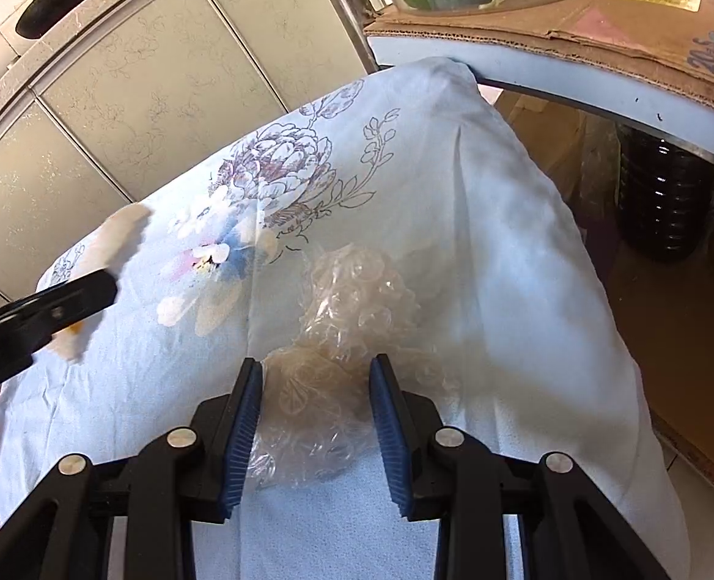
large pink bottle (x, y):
Not found
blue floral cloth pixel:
x=467, y=246
